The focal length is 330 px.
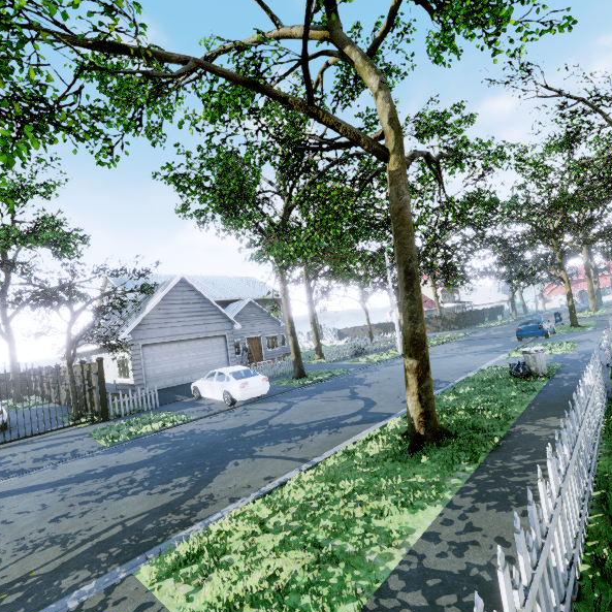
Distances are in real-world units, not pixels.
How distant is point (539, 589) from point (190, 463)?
716 cm

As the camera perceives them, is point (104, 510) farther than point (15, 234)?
No

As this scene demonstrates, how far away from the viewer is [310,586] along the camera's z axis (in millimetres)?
3294

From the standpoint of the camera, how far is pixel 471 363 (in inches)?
627

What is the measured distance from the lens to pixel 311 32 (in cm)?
842

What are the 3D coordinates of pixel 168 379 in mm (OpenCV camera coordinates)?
(-7400, 3969, 17761)

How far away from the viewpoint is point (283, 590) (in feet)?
10.9

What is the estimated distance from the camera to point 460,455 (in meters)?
5.75

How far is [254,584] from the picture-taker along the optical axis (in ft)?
11.1

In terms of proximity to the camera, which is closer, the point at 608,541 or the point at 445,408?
the point at 608,541

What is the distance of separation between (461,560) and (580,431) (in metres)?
2.22

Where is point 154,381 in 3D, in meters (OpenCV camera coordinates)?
(-7.93, 3.95, 17.22)

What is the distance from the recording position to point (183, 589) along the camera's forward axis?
11.8ft

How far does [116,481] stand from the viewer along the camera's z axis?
7149mm

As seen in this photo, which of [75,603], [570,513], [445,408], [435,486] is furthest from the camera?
[445,408]

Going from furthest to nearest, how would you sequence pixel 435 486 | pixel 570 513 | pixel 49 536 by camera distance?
pixel 49 536, pixel 435 486, pixel 570 513

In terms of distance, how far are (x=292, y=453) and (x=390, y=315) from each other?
49.8m

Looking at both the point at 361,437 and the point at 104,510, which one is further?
the point at 361,437

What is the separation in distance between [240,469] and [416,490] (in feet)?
12.1

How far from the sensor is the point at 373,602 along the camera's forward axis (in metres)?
2.98

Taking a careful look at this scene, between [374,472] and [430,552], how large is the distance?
2.24 metres

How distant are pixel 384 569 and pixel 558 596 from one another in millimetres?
1535

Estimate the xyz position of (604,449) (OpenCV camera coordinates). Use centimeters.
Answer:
(478, 231, 523)
